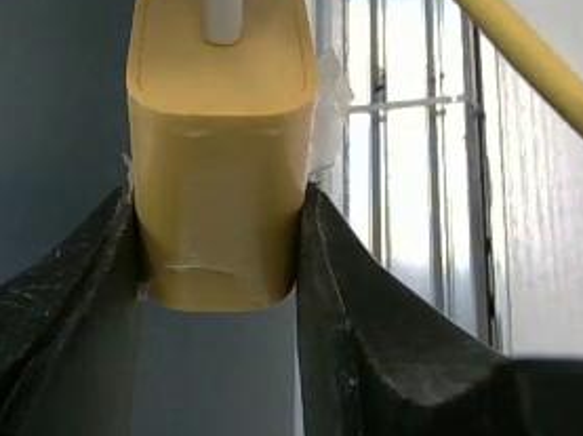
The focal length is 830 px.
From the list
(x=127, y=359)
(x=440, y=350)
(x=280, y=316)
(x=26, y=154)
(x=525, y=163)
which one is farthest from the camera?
(x=26, y=154)

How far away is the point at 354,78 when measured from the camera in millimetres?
422

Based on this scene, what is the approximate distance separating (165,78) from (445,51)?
310 millimetres

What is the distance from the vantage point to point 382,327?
0.086 m

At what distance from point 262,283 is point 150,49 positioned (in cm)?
4.2

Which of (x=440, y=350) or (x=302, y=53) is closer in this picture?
(x=440, y=350)

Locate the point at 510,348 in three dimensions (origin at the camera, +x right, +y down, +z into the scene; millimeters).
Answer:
(94, 55, 372)

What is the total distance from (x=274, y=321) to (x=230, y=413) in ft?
0.166

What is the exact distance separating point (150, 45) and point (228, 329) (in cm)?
32.4

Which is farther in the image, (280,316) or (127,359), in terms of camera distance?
(280,316)

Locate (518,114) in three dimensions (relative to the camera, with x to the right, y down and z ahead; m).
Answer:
(0.104, -0.048, 0.383)

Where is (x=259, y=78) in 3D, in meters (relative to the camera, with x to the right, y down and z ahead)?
(-0.004, -0.020, 0.115)

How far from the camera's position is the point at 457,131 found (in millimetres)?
394

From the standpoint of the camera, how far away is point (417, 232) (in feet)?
1.298

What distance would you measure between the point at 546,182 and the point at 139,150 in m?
0.290

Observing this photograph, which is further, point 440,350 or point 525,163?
point 525,163

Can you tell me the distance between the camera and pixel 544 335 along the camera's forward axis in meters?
0.366

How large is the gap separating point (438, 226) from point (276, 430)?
0.124 metres

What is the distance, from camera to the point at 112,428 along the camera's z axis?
10.1 centimetres

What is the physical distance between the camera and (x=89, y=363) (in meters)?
0.086

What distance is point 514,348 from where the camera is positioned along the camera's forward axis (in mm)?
371

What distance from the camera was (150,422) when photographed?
1.453 feet

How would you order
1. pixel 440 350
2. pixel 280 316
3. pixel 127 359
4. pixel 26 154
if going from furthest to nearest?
pixel 26 154 > pixel 280 316 > pixel 127 359 > pixel 440 350
